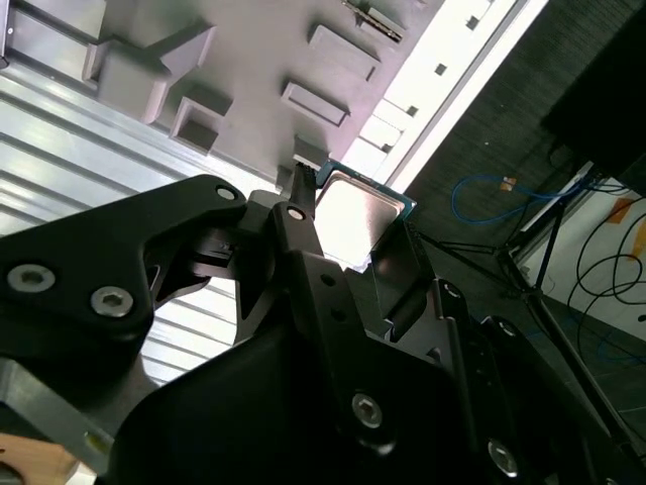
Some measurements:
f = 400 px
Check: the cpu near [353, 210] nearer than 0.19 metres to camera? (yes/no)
Yes

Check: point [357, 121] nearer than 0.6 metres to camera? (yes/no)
Yes

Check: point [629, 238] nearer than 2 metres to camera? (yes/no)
Yes

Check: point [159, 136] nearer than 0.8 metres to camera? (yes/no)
Yes

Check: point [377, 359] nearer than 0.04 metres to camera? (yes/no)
No

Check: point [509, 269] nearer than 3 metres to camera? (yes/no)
Yes

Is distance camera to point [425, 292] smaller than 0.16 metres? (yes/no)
Yes

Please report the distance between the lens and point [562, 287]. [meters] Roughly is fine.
1.44

